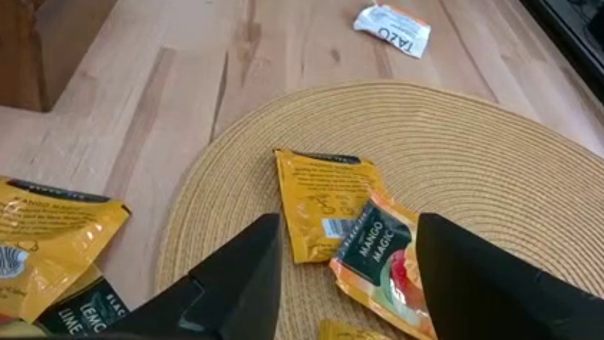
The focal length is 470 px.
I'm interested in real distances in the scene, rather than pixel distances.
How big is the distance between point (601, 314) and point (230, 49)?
0.309 meters

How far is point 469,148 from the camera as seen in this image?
325 mm

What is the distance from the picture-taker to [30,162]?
0.224m

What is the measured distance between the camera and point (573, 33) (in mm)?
511

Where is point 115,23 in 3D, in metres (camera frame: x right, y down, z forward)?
(-0.128, -0.101, 0.322)

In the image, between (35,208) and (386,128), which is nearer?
(35,208)

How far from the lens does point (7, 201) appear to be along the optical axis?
200mm

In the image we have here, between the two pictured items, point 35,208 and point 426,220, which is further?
point 35,208

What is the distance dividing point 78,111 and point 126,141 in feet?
0.111

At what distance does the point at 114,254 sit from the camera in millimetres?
202

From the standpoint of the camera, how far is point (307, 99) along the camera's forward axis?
316mm

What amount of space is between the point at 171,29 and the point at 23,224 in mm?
190

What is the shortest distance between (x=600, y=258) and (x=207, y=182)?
23.9 cm

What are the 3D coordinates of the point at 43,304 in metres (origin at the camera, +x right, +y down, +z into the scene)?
(-0.092, 0.048, 0.169)

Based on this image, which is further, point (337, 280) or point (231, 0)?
point (231, 0)

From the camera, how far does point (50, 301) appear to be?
171mm

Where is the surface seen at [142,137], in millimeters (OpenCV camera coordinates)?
(-86, -18, 254)

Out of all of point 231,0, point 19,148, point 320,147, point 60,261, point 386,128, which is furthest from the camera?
point 231,0

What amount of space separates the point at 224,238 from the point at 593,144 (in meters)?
0.327

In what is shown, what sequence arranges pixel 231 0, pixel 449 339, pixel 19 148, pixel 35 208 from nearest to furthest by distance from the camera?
1. pixel 449 339
2. pixel 35 208
3. pixel 19 148
4. pixel 231 0

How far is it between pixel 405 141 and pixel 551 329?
0.849ft

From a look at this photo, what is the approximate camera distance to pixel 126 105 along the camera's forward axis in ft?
0.879

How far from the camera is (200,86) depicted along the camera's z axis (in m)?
0.297
